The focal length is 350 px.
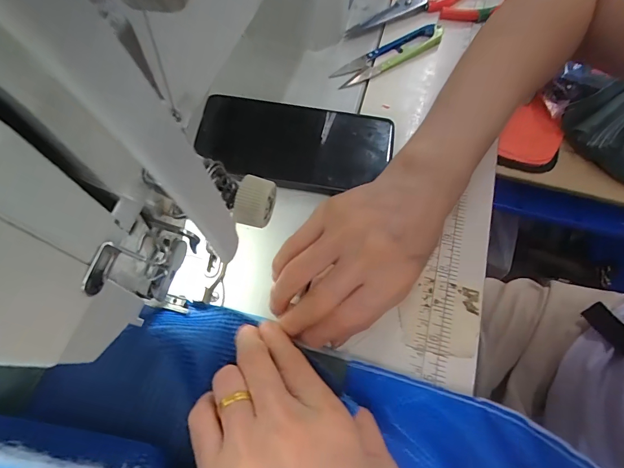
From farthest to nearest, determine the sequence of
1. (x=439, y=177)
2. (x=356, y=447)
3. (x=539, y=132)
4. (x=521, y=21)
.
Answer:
1. (x=539, y=132)
2. (x=521, y=21)
3. (x=439, y=177)
4. (x=356, y=447)

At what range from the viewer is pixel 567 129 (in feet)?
1.902

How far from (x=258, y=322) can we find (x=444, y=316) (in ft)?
0.428

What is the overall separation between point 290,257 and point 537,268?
0.821 metres

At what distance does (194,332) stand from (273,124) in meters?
0.179

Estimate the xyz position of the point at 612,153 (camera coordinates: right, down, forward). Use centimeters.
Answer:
(46.9, -12.6, 55.3)

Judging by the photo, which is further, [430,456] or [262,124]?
[262,124]

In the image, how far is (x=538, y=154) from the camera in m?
0.602

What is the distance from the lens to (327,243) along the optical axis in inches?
8.17

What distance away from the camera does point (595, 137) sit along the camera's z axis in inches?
22.03

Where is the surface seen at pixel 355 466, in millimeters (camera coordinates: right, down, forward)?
(20, 104, 159)

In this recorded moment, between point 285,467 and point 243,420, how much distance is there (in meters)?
0.029

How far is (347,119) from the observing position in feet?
0.995

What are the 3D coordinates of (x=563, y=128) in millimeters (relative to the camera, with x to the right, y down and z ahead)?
(415, -173, 584)

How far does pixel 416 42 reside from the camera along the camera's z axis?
35.0 centimetres

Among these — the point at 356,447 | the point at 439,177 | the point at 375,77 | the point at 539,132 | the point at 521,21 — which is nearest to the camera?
the point at 356,447

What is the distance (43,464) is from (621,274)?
3.755 feet

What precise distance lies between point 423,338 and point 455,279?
5.0cm

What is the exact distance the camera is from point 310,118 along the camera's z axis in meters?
0.303

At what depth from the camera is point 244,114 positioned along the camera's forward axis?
11.96 inches

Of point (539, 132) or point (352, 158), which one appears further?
point (539, 132)

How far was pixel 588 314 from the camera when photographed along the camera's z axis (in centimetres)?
39.5

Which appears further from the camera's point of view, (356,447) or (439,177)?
(439,177)
